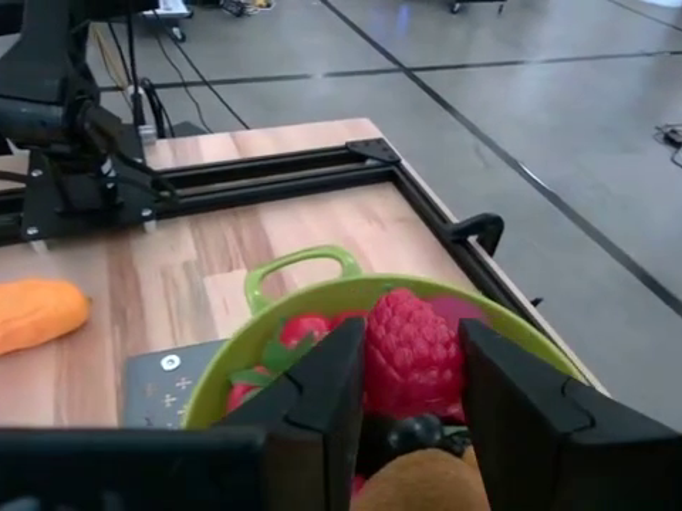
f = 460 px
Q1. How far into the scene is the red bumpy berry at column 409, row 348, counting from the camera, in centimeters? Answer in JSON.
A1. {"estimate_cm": 9.6}

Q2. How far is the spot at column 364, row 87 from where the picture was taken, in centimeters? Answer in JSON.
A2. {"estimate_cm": 291.1}

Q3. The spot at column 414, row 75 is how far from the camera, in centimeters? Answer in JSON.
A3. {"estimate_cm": 311.7}

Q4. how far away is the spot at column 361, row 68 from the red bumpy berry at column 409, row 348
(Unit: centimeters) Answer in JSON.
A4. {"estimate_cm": 332.1}

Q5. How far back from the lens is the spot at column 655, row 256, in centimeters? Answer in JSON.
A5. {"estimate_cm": 188.0}

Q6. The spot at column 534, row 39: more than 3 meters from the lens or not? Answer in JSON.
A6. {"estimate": true}

